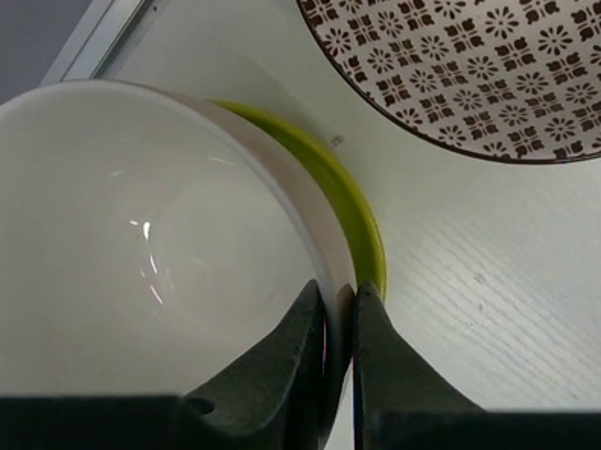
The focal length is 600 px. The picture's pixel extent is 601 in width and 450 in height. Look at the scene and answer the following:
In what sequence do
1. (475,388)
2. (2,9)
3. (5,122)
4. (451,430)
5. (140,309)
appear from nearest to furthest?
1. (451,430)
2. (5,122)
3. (140,309)
4. (2,9)
5. (475,388)

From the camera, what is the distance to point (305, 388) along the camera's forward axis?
8.5cm

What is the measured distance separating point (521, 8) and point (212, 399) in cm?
14.4

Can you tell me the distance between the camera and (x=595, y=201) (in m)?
0.21

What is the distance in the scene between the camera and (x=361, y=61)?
0.14 meters

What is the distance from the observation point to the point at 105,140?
157 millimetres

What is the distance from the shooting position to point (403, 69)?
15.2 centimetres

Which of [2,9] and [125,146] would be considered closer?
[125,146]

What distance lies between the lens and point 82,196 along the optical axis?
0.17 m

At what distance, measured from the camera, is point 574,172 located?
0.21 meters

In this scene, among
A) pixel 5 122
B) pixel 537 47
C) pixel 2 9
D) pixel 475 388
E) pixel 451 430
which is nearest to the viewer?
pixel 451 430

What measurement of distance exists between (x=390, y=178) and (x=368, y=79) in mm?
84

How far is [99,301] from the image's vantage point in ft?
0.60

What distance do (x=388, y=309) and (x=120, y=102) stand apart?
142 millimetres

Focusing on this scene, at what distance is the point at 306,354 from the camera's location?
0.10 metres

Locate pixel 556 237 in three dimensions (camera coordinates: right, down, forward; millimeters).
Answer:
(98, 5, 217)

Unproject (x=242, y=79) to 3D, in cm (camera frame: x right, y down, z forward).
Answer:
(-2.1, -5.4, 22.5)

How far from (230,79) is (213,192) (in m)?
0.07

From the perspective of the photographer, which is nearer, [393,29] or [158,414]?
[158,414]

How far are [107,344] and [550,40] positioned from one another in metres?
0.16

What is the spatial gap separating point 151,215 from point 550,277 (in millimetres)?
149

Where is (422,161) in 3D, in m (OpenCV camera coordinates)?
(0.046, -0.024, 0.219)
